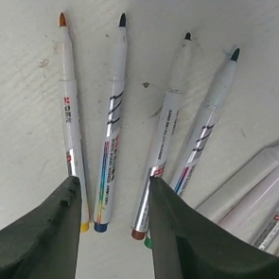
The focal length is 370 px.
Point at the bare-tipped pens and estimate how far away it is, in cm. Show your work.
Location: (113, 119)
Opposite edges: (100, 233), (123, 13)
Size in the image = √((123 - 100)² + (233 - 13)²) = 221 px
Real size ≈ 13.7 cm
Distance = focal length · real size / size in the image = 370 · 13.7 / 221 = 22.9 cm
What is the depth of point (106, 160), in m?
0.22
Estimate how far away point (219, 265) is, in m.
0.06
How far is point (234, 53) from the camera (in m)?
0.20
